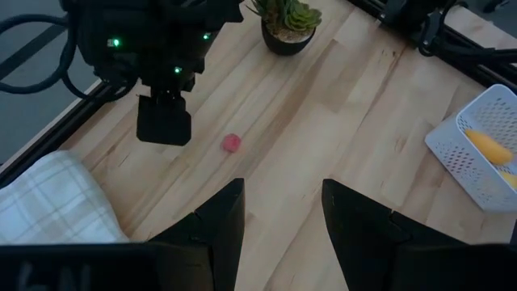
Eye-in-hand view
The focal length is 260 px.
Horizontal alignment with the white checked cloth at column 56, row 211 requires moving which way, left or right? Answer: left
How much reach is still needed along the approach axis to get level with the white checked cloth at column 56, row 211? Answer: 0.188 meters
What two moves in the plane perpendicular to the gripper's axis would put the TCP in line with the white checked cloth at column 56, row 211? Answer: left by 0.273 meters and down by 0.135 meters
